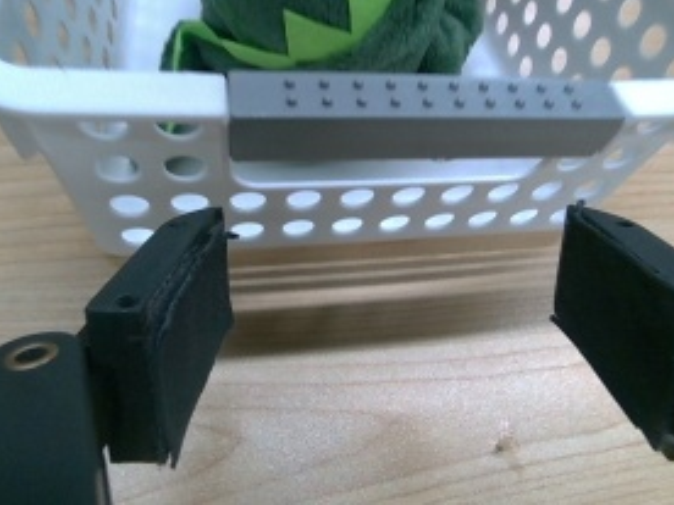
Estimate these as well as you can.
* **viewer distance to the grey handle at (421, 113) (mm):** 99
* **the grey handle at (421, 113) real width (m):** 0.016
